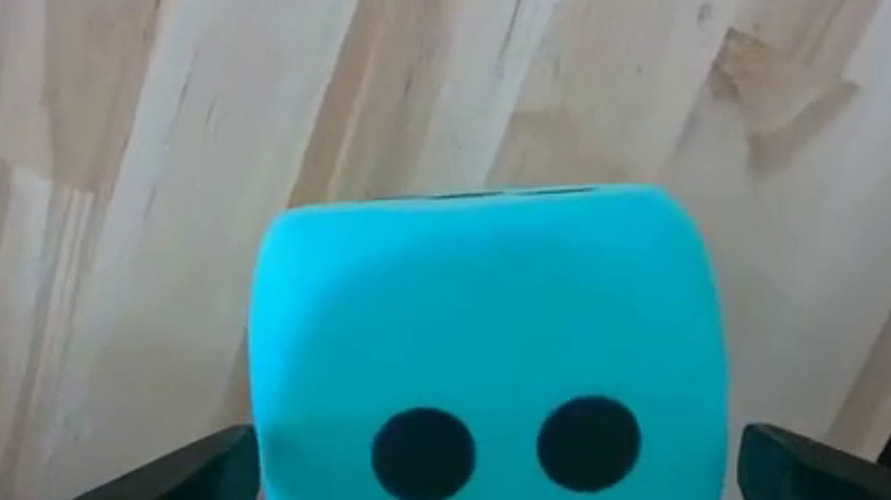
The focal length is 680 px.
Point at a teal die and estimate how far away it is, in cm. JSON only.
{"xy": [486, 346], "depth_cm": 10.0}
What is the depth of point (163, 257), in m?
0.176
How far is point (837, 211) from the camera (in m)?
0.180
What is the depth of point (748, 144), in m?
0.175
